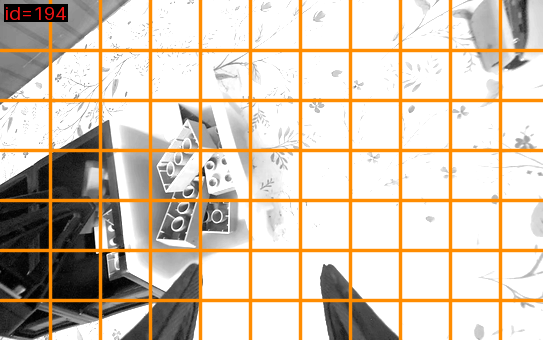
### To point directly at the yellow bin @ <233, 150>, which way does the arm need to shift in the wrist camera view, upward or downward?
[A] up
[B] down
[A]

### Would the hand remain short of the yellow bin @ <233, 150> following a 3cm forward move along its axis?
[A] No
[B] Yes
[B]

